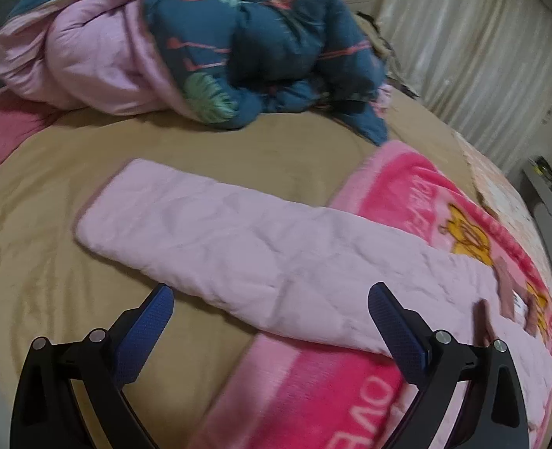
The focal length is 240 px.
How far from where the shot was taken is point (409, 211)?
0.400 metres

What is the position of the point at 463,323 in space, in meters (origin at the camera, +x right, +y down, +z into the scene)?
(0.249, 0.131, 0.225)

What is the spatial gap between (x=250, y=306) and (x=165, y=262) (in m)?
0.088

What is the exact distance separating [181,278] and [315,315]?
0.413 ft

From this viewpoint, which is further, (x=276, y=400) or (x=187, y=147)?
(x=187, y=147)

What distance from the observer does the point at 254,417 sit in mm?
151

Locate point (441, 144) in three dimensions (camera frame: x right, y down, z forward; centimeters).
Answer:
(71.4, -33.8, 80.8)

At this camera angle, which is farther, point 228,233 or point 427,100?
point 427,100

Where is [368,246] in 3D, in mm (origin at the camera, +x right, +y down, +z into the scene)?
(110, 26, 272)

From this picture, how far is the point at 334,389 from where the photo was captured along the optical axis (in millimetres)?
176

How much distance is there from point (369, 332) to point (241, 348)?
0.398 ft

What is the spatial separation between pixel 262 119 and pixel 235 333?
432mm

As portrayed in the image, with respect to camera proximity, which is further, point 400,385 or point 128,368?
point 400,385

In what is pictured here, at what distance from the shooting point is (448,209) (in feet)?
1.481

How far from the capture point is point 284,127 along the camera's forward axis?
0.491m

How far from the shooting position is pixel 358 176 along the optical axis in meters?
0.411

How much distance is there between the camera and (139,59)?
306 mm

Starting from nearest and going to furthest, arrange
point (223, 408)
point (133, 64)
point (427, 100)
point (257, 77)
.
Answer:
point (223, 408) < point (133, 64) < point (257, 77) < point (427, 100)

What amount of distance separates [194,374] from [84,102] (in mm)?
525

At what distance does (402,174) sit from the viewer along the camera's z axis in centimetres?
47.0

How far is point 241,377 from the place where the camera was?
0.179 metres

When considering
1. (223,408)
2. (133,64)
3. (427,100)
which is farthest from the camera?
(427,100)

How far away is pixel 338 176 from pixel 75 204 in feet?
1.427
